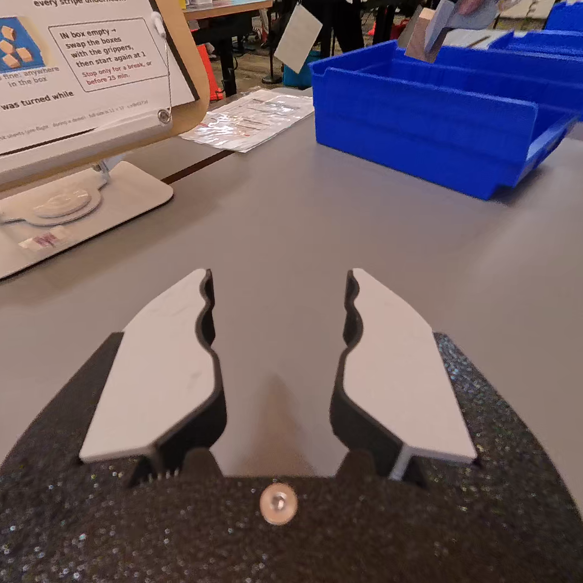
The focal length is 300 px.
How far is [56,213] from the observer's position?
1.109ft

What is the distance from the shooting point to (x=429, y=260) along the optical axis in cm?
29.5

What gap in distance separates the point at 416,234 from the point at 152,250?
27.5cm

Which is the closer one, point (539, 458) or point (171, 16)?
point (539, 458)

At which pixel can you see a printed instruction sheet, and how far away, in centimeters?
[48, 32], 23.2 centimeters

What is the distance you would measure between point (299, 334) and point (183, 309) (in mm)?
148

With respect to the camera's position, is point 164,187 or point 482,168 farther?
point 164,187

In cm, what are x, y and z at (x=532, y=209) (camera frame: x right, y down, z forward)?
(26.7, -9.2, 35.1)

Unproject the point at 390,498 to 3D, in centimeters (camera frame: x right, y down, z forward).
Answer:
(1.6, 3.4, 5.0)

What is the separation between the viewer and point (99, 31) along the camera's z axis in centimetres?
25.3

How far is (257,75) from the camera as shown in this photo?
144.59 inches

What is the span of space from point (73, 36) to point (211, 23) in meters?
1.946

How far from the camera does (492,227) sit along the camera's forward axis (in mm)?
329

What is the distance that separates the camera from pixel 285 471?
0.562 ft

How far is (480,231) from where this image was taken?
0.324m

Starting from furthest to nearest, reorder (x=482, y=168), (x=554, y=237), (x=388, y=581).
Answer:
(x=482, y=168), (x=554, y=237), (x=388, y=581)

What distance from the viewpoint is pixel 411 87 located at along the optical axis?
341 millimetres

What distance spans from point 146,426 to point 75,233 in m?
0.342

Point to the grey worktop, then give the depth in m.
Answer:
(310, 216), 0.349 m
